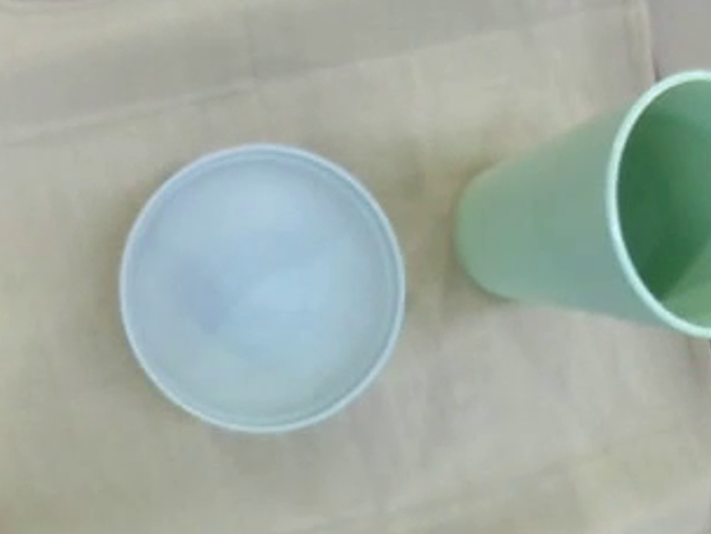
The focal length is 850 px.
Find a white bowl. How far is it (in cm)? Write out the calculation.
Location: (260, 258)
Opposite edges: (261, 144), (261, 432)
Apparent span = 432 - 144 = 288 px
True span ≈ 12.5 cm
Distance = focal length * true span / apparent span = 850 * 12.5 / 288 = 36.9 cm
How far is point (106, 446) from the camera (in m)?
0.368
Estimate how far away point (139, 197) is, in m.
0.363
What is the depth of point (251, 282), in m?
0.365
